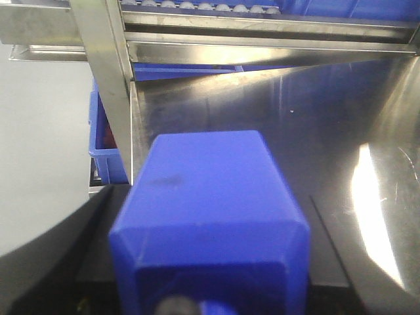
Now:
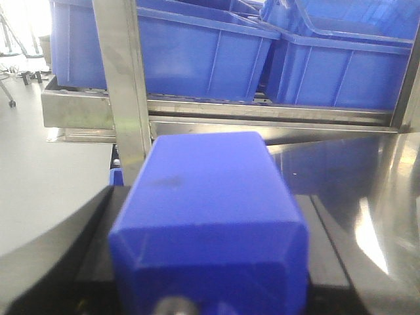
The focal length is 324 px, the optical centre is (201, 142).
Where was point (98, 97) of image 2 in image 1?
[60, 8]
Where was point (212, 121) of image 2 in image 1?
[203, 39]
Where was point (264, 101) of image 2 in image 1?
[267, 10]
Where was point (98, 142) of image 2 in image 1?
[68, 60]
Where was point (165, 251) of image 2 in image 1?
moved
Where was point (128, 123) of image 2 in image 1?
[100, 45]
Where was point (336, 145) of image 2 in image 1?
[343, 70]
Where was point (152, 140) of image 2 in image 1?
[132, 62]
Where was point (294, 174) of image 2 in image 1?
[292, 111]
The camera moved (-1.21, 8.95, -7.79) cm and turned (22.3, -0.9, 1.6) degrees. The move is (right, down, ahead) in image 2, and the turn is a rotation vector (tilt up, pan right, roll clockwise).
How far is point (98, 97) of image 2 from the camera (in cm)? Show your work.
Same point in image 1: (60, 8)
Lens distortion: small
With the camera's turn undone = (60, 8) rotated by (-22.3, 0.9, -1.6) degrees = (74, 145)
Disparity in y = 145 - 97 = 48 px
Pixels from centre = 145 - 142 = 3 px
Depth = (focal length * move down - pixels from centre * move ahead) / disparity = (324 * 8.95 - 3 * (-7.79)) / 48 = (2899.8 - (-23.37)) / 48 = 2923.17 / 48 = 60.9 cm
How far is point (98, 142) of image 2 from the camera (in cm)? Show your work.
Same point in image 1: (68, 60)
Lens distortion: small
With the camera's turn undone = (68, 60) rotated by (-22.3, 0.9, -1.6) degrees = (76, 192)
Disparity in y = 192 - 142 = 50 px
Pixels from centre = 192 - 142 = 50 px
Depth = (focal length * move down - pixels from centre * move ahead) / disparity = (324 * 8.95 - 50 * (-7.79)) / 50 = (2899.8 - (-389.5)) / 50 = 3289.3 / 50 = 65.8 cm
